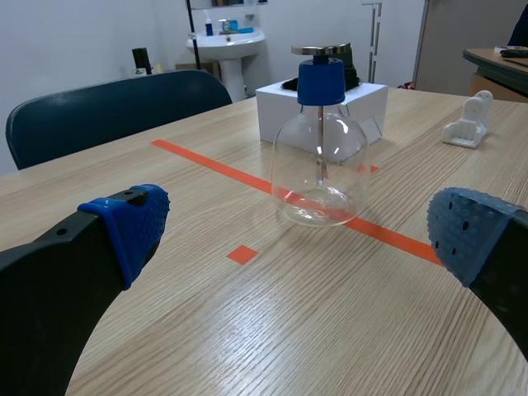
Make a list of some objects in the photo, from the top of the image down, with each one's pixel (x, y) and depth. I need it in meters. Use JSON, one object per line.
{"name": "blue bottle", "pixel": [209, 32], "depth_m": 2.496}
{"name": "white sink", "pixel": [228, 49], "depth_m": 2.277}
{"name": "black object", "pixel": [140, 55], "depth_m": 1.771}
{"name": "wooden desk", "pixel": [507, 80], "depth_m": 1.010}
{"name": "black object", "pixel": [352, 80], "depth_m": 0.445}
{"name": "white box", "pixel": [366, 104], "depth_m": 0.428}
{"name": "black object", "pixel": [43, 129], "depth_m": 0.548}
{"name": "white plastic part", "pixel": [469, 131], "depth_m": 0.443}
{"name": "clear glass bottle", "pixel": [321, 171], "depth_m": 0.259}
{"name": "wooden desk", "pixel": [236, 297], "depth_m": 0.237}

